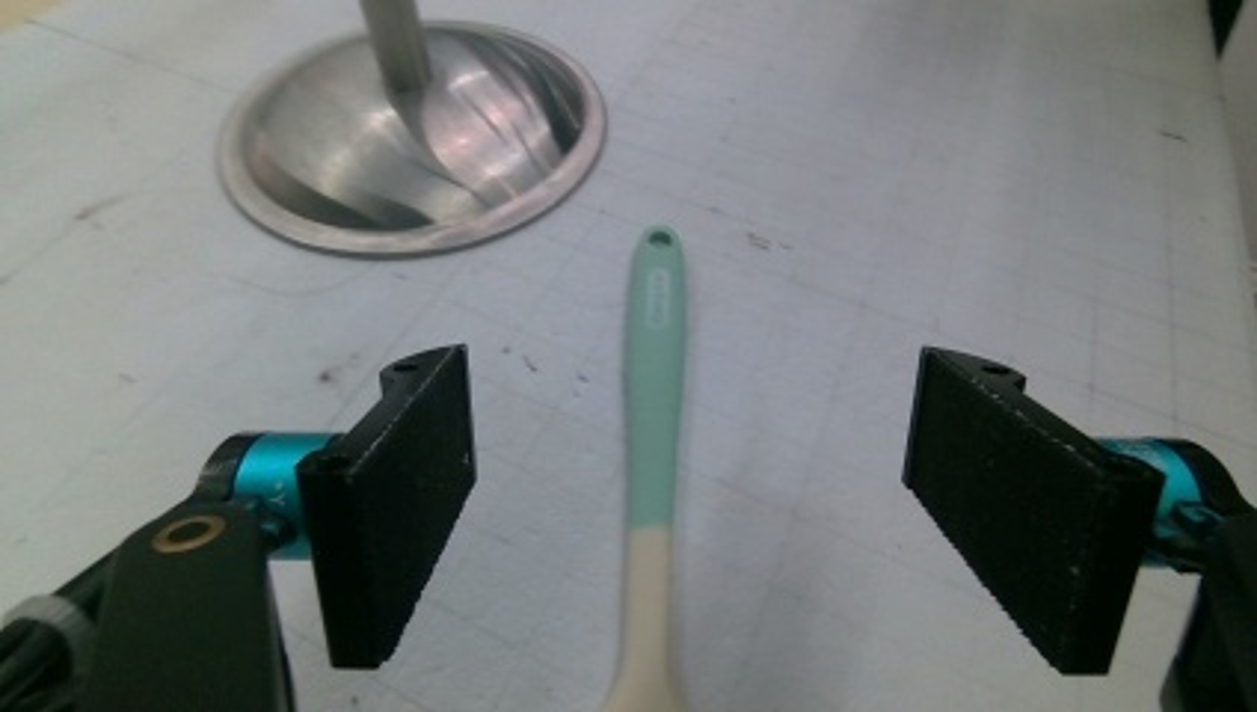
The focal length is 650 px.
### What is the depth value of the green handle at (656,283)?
about 21.2 centimeters

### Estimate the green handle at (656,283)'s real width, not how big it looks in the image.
about 1.7 centimeters

